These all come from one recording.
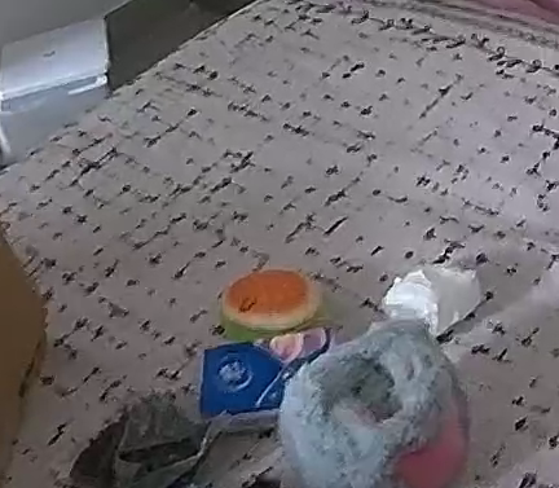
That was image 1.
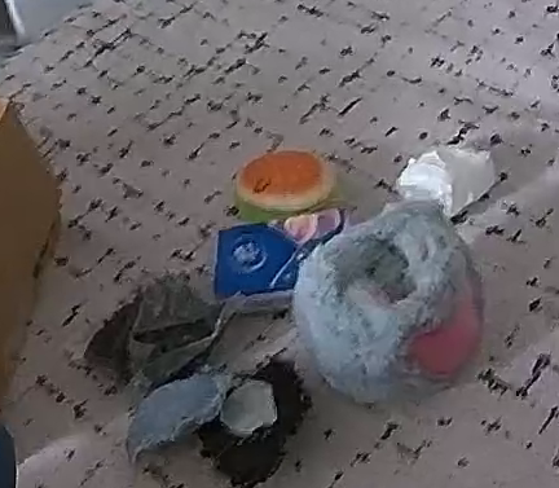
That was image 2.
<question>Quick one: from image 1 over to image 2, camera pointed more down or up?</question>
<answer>down</answer>
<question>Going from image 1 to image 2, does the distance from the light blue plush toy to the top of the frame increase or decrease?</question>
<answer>decrease</answer>
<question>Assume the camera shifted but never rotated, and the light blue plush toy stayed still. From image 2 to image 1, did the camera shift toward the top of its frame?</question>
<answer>yes</answer>
